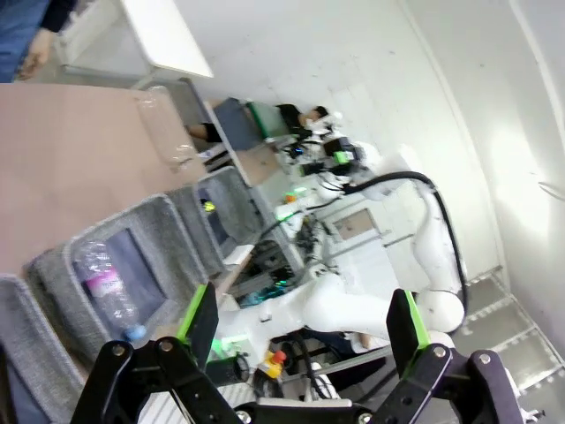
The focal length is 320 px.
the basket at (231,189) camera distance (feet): 3
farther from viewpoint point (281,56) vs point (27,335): point (281,56)
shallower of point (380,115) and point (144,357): point (144,357)
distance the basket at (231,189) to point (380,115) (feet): 10
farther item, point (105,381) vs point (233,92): point (233,92)
